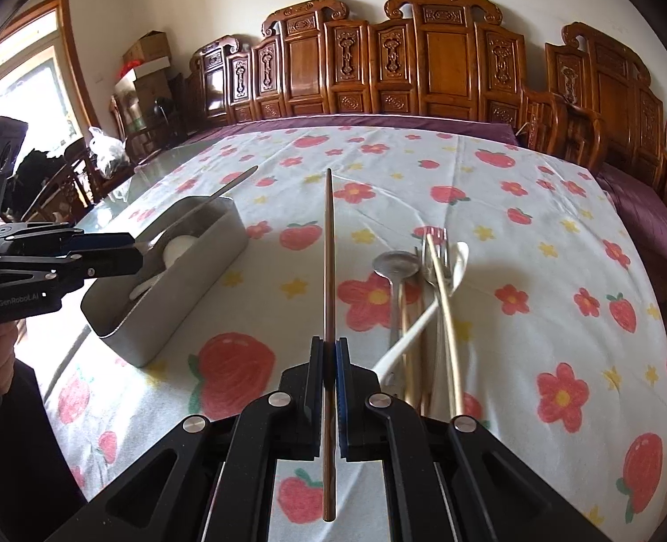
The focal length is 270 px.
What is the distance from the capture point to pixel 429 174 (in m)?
0.375

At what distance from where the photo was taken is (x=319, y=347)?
112 mm

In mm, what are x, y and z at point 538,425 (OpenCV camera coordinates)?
(144, 106, 127)

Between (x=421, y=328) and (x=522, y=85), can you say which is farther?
(x=522, y=85)

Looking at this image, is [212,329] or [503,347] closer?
[503,347]

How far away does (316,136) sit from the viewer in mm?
575

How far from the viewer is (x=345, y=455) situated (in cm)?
6.6

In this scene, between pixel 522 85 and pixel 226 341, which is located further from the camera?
pixel 522 85

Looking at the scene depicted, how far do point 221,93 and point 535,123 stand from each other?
5.716ft

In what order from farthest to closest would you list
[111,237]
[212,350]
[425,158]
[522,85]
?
[522,85] → [425,158] → [212,350] → [111,237]

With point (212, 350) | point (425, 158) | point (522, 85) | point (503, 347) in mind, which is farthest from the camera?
point (522, 85)

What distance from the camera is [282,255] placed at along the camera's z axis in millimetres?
289

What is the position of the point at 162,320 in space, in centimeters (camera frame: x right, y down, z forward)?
(-16.0, 4.6, 21.8)

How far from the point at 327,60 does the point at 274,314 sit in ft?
4.438

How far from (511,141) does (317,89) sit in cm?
94.3

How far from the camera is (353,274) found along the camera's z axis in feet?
0.835

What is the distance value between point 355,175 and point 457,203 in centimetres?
16.1

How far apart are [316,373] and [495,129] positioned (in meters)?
1.118

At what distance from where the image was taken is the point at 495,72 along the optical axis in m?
0.753

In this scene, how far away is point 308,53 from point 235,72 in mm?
538

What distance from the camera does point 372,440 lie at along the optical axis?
2.61 inches

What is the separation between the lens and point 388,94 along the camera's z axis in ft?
3.397

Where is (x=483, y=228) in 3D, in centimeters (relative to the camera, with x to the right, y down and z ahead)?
(17.0, -4.9, 27.5)
